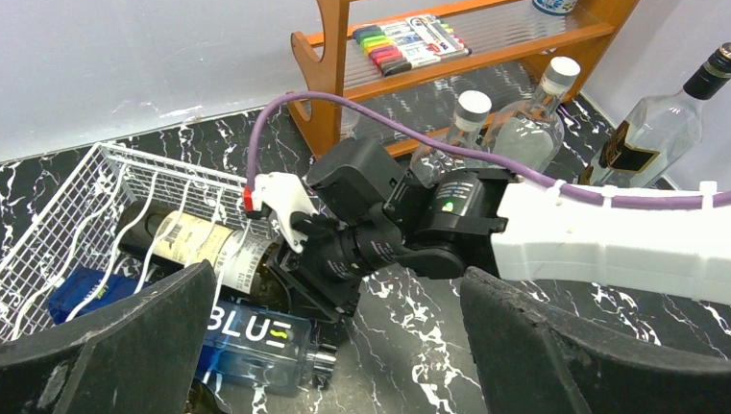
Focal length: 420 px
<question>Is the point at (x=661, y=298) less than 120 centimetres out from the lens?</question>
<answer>Yes</answer>
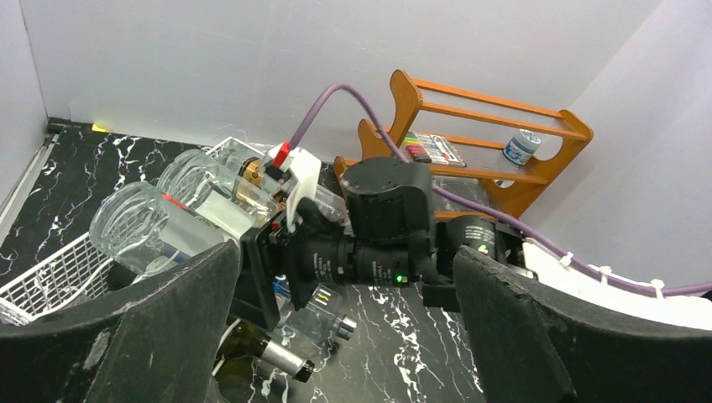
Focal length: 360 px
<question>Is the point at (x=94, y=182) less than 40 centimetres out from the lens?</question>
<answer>No</answer>
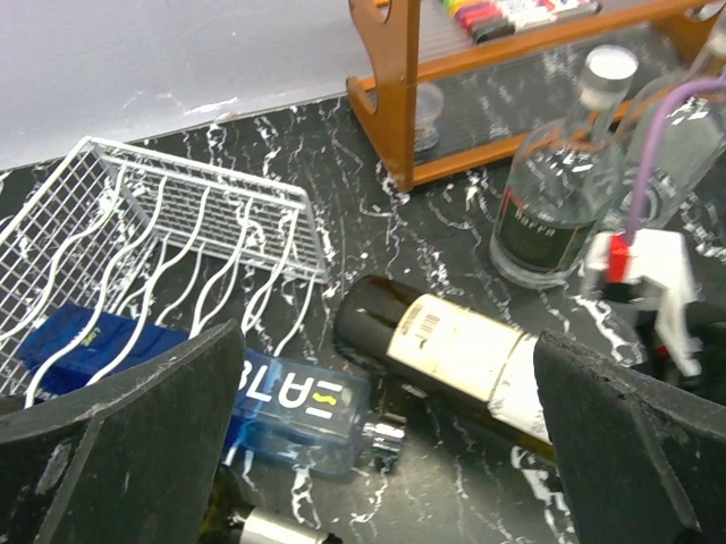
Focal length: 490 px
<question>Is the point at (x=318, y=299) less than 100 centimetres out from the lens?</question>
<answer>Yes</answer>
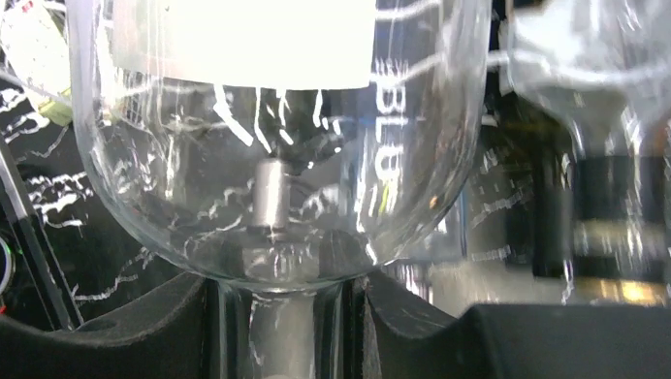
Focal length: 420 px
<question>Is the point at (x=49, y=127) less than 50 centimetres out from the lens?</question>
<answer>Yes</answer>
